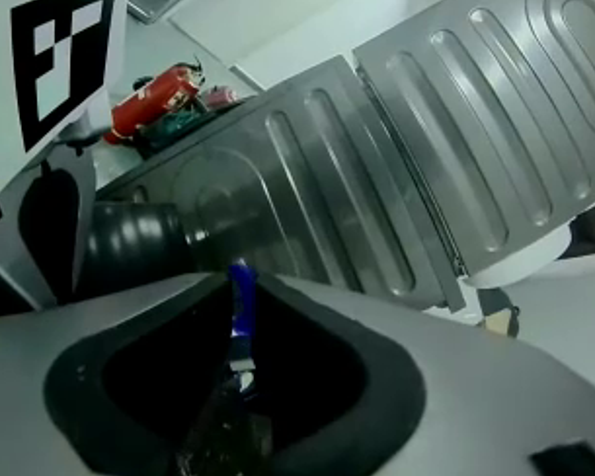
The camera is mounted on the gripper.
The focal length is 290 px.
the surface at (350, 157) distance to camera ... 53.6cm
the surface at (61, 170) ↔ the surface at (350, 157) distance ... 48.2cm
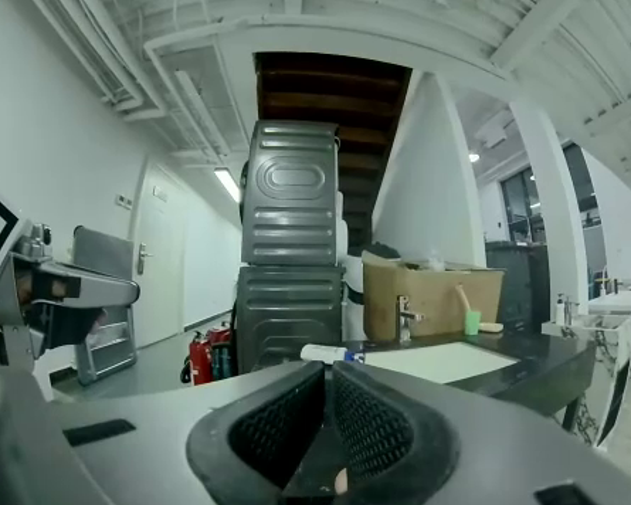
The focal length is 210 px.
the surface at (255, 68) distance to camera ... 137.7cm
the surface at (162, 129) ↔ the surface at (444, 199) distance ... 316.6cm
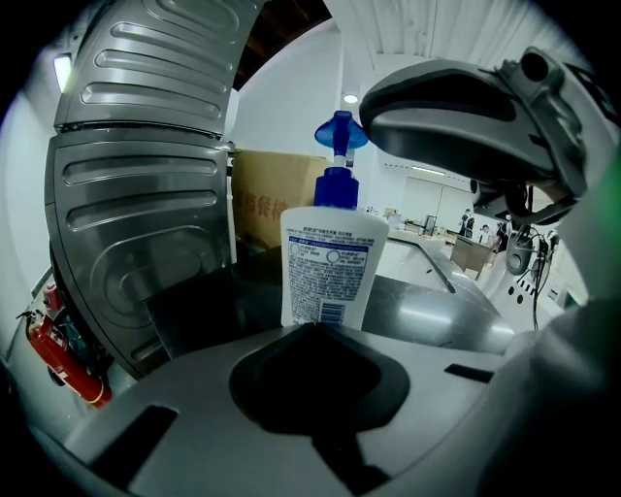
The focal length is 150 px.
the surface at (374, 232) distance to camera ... 8.8cm
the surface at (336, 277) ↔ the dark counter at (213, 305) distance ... 16.3cm
